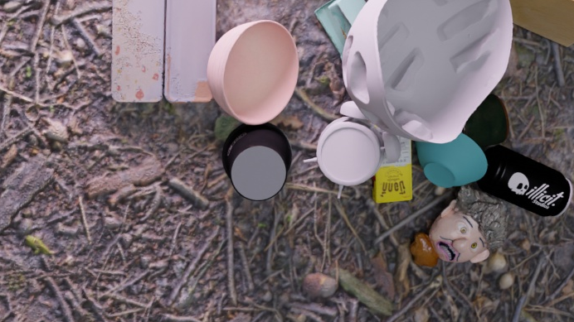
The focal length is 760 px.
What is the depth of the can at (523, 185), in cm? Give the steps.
Opposite edges: (483, 152), (572, 191)
True size ≈ 15.9 cm
Size in pixels = √((572 − 483)² + (191 − 152)²) = 97 px
Distance = focal length × true size / size in pixels = 760 × 15.9 / 97 = 124.6 cm
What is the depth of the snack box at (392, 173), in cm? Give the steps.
Opposite edges: (394, 136), (394, 202)
True size ≈ 10.5 cm
Size in pixels = 202 − 136 = 66 px
Distance = focal length × true size / size in pixels = 760 × 10.5 / 66 = 120.9 cm
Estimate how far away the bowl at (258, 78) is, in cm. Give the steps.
Opposite edges: (253, 21), (253, 124)
True size ≈ 15.1 cm
Size in pixels = 124 − 21 = 103 px
Distance = focal length × true size / size in pixels = 760 × 15.1 / 103 = 111.4 cm
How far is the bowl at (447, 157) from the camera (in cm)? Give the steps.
Opposite edges: (422, 168), (485, 155)
True size ≈ 10.1 cm
Size in pixels = √((485 − 422)² + (168 − 155)²) = 64 px
Distance = focal length × true size / size in pixels = 760 × 10.1 / 64 = 119.9 cm
